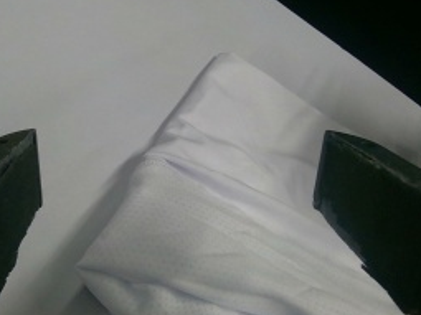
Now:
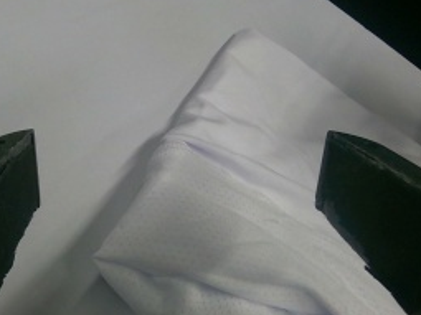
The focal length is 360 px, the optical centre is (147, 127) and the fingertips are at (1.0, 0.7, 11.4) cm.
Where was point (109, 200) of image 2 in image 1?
[93, 214]
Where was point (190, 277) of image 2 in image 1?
[166, 284]
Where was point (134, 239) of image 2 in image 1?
[114, 249]
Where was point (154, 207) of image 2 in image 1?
[133, 219]
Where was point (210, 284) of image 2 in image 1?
[184, 291]
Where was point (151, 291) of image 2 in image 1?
[129, 296]
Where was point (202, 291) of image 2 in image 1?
[177, 297]
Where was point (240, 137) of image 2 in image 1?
[217, 155]
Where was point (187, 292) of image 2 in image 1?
[163, 298]
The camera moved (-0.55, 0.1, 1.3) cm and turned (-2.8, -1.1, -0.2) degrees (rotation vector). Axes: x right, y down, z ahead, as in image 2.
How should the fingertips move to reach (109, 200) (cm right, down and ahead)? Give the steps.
In image 1: (93, 214)
Lens distortion: small
With the camera's turn undone = (93, 214) rotated by (2.8, 1.1, 0.2) degrees = (100, 195)
Disparity in x = 100 − 109 = -9 px, too small to triangulate
Depth by eye ≈ 14.7 cm
Right of the camera = (x − centre x) × depth ÷ focal length = (109 − 147) × 14.7 ÷ 360 = -1.6 cm
Down from the camera = (y − centre y) × depth ÷ focal length = (200 − 127) × 14.7 ÷ 360 = 3.0 cm
Offset = (right, down, depth) − fingertips = (-1.6, 3.0, 14.7) − (1.0, 0.7, 11.4) = (-2.6, 2.3, 3.3) cm
Is that point where the fingertips would close? no
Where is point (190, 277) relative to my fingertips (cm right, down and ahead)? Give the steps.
In image 1: (166, 284)
Lens distortion: small
With the camera's turn undone = (166, 284) rotated by (2.8, 1.1, 0.2) degrees = (172, 264)
Disparity in x = 172 − 190 = -18 px
Pixels from centre = 172 − 147 = 25 px
Depth = (focal length × move right − pixels from centre × move ahead) ÷ disparity = (360 × (-0.55) − 25 × 1.3) ÷ (-18) = (-198 − 32.5) ÷ (-18) = -230.5 ÷ (-18) = 12.8 cm
Right of the camera = (x − centre x) × depth ÷ focal length = (190 − 147) × 12.8 ÷ 360 = 1.5 cm
Down from the camera = (y − centre y) × depth ÷ focal length = (277 − 127) × 12.8 ÷ 360 = 5.3 cm
Offset = (right, down, depth) − fingertips = (1.5, 5.3, 12.8) − (1.0, 0.7, 11.4) = (0.5, 4.6, 1.4) cm
Is that point where the fingertips would close? no
